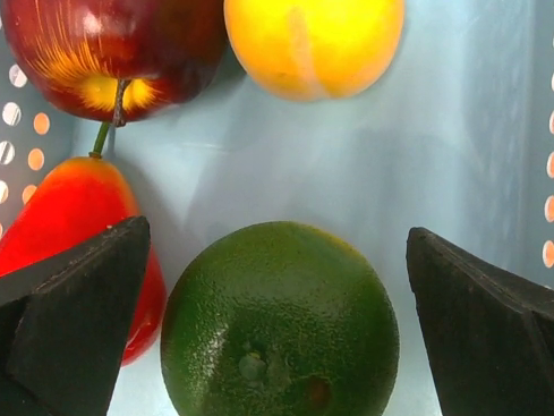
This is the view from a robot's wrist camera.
With a dark bar growing down from the image's top, would the yellow fruit located at [314, 5] stay uncovered longer than the green lime?
Options: no | yes
no
A list of the two items meant to run from right to left was accidentally written left to right. Which item heads that mistaken list, the dark red apple or the yellow fruit located at [314, 5]?
Options: the yellow fruit | the dark red apple
the dark red apple
If this image loads line by line from the bottom up, which of the dark red apple or the green lime appears on screen first?
Options: the green lime | the dark red apple
the green lime
After turning the image a quarter turn clockwise, would the green lime sit below or above the dark red apple?
Options: below | above
below
